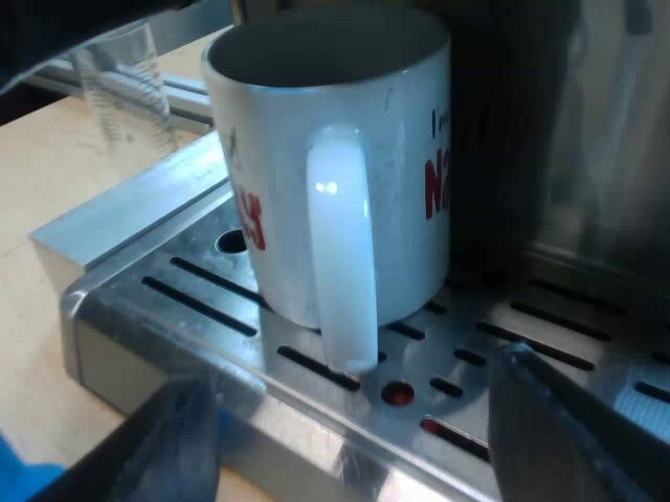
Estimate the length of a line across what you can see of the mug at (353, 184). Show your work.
Real span: about 7.4 cm
Endpoints: (240, 212), (449, 162)
Span in the image = sqrt((449 - 240)^2 + (212 - 162)^2) = 215 px
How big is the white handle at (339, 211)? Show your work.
Real span: about 7.1 cm
Endpoints: (332, 125), (353, 372)
Span in the image = sqrt((353 - 332)^2 + (372 - 125)^2) = 248 px
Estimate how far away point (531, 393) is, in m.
0.109
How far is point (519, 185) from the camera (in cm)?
24.9
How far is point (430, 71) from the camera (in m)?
0.187
